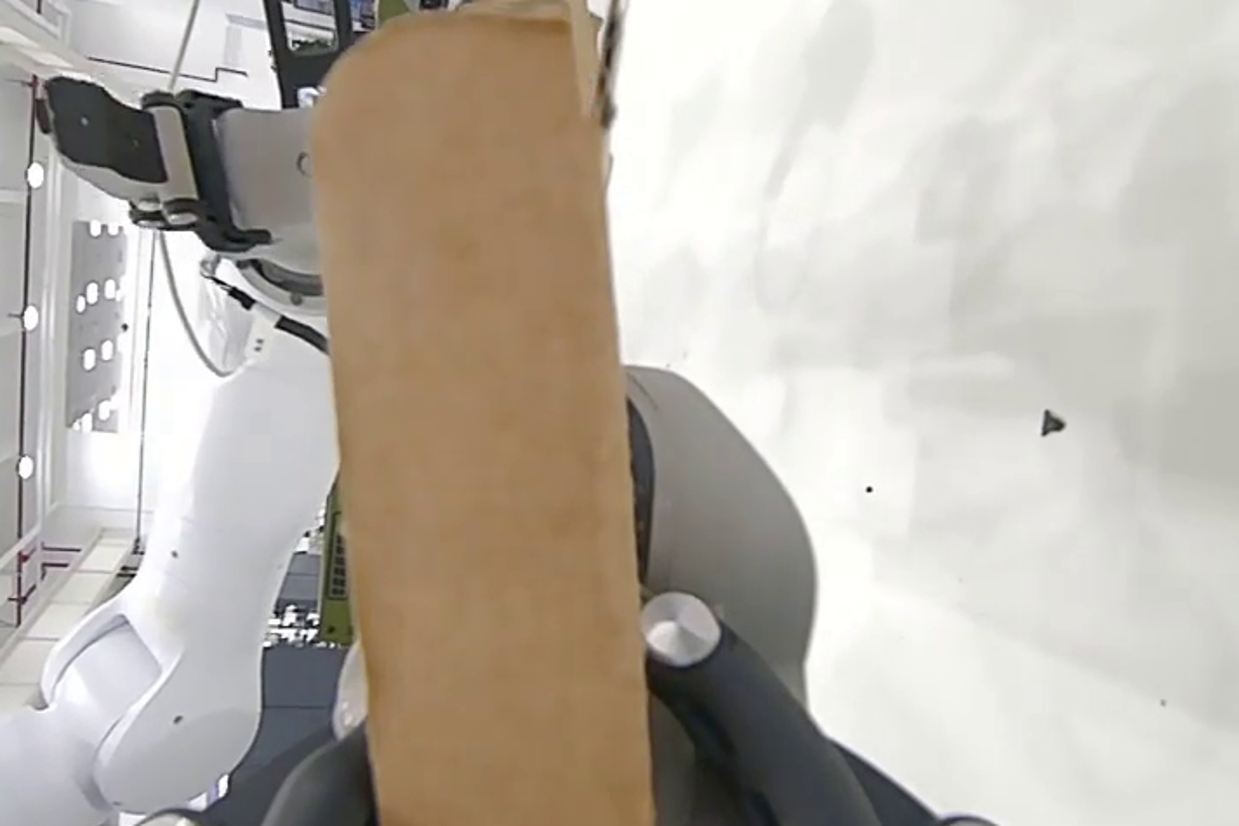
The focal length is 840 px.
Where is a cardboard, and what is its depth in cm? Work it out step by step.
Position in the image: (459, 139)
Opposite edges: (330, 319), (611, 295)
Size in pixels = sqrt((611 - 330)**2 + (319 - 295)**2) = 282 px
True size ~ 2.5 cm
Distance = focal length * true size / size in pixels = 840 * 2.5 / 282 = 7.4 cm
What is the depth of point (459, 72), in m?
0.072
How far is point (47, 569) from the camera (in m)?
6.416
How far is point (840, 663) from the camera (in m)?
0.324
